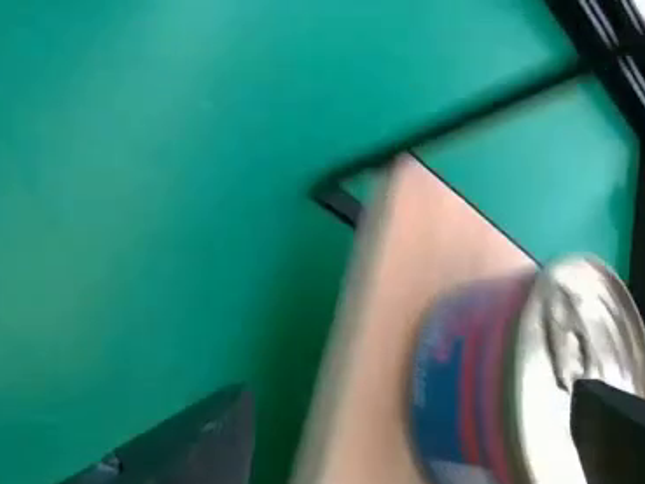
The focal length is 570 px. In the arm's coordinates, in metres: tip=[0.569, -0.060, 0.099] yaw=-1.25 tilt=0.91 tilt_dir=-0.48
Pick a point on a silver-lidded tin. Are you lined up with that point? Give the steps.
Silver-lidded tin: pixel (530, 331)
Spot straight below the gripper: (182, 422)
Offset right in the picture ≈ 0.055 m
Offset up in the picture ≈ 0.024 m
Picture right, in the arm's axes = (cos(yaw), sin(yaw)) = (cos(-1.25), sin(-1.25)) = (0.315, -0.949)
Picture up, in the arm's axes = (-sin(yaw), cos(yaw)) = (0.949, 0.315)
Move = offset right × picture right + offset up × picture up = 0.055 × (0.315, -0.949) + 0.024 × (0.949, 0.315) = (0.040, -0.045) m
Goal = tip + move = (0.569, -0.060) + (0.040, -0.045) = (0.609, -0.105) m
Length of the move = √(0.040² + (-0.045)²) = 0.060 m
Lined up (within 0.02 m)? 0.060 ≥ 0.02, so no
